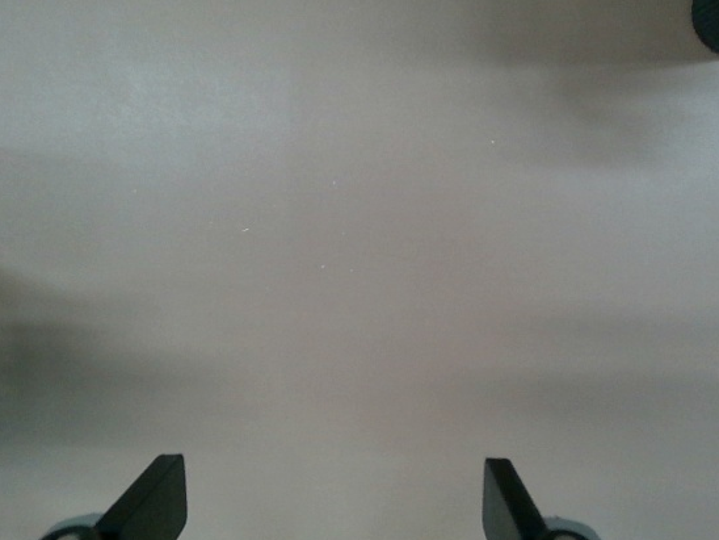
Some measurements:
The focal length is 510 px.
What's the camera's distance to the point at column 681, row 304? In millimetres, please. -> 549 millimetres
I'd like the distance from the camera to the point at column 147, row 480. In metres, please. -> 0.131 metres
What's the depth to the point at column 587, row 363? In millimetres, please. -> 568 millimetres
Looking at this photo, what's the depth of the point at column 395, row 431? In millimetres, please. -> 599 millimetres
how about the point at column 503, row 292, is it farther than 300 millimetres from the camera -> yes
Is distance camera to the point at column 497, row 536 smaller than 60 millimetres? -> no
